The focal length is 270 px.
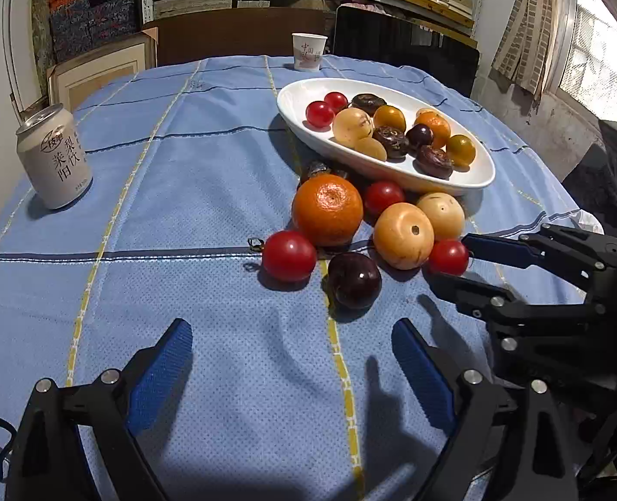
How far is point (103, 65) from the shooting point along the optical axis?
73.0 cm

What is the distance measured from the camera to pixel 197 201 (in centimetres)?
18.9

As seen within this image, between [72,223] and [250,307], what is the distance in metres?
0.18

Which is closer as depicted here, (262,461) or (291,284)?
(262,461)

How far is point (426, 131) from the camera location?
0.801 ft

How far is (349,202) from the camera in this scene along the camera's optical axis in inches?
6.13

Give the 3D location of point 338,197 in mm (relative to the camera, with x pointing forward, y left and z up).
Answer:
(154, -18, 31)

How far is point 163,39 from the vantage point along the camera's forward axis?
805mm

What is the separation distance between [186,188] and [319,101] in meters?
0.16

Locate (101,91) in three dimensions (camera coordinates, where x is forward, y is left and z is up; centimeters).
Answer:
(36.1, 43.8, 34.6)

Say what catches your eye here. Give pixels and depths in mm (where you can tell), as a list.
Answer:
- dark plum [354,280]: 135 mm
- red tomato [447,257]: 156 mm
- drink can [53,157]
- paper cup [309,51]: 421 mm
- blue checked cloth [191,147]: 235 mm
- white oval plate [474,176]: 244 mm

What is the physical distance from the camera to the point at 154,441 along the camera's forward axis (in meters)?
0.09

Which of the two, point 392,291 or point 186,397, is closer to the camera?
point 186,397

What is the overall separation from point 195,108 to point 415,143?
0.28 meters

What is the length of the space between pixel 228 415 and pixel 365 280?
96 mm

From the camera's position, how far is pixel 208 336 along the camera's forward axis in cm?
12.9

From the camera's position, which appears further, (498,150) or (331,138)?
(498,150)

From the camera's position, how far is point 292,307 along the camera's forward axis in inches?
5.71
